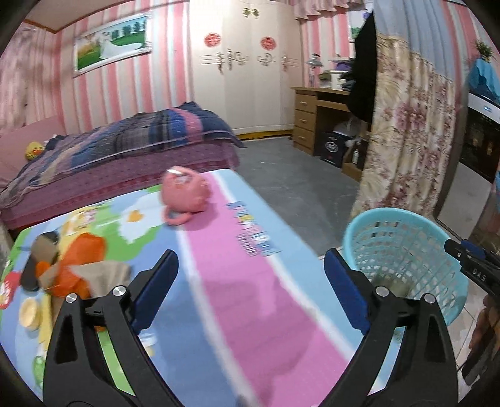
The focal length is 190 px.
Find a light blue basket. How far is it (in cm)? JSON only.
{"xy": [389, 243], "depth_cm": 31.7}
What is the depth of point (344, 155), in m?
1.601
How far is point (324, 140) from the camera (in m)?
1.815
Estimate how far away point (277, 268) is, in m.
0.234
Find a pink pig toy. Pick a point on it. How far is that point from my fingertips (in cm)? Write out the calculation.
Where the fingertips would meet: at (249, 249), depth ≈ 13.1 cm
Pink pig toy: at (186, 193), depth ≈ 30.3 cm
Ahead = object depth − fingertip depth = 30.3 − 13.1 = 17.2 cm
Right of the fingertips ≈ -10.2 cm
Down from the fingertips ≈ -4.5 cm
Straight-line distance = √(ahead² + right² + down²) = √(17.2² + (-10.2)² + (-4.5)²) = 20.5 cm
